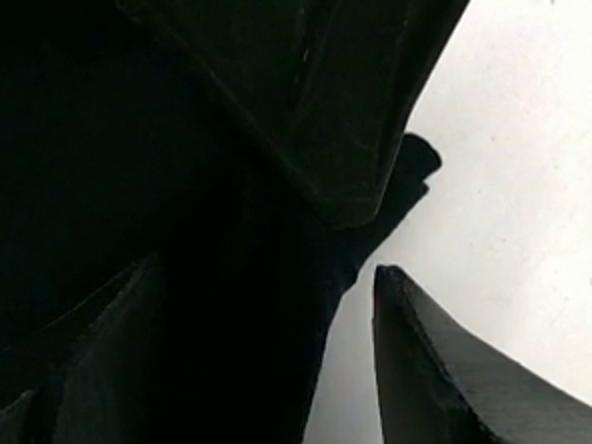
Between the spot at pixel (555, 275) and the spot at pixel (165, 41), the lens is nearest to the spot at pixel (165, 41).
The depth of the spot at pixel (121, 21) is 7 in.
How much farther the spot at pixel (1, 333) is than the spot at pixel (149, 329) from the camera: 1 in.
The distance between the lens and the spot at pixel (295, 179) is 6 in.
The distance separating the spot at pixel (121, 21) and the spot at pixel (149, 329) is roughly 3 in.
From the look of it, the spot at pixel (415, 163) is 8 in from the camera.
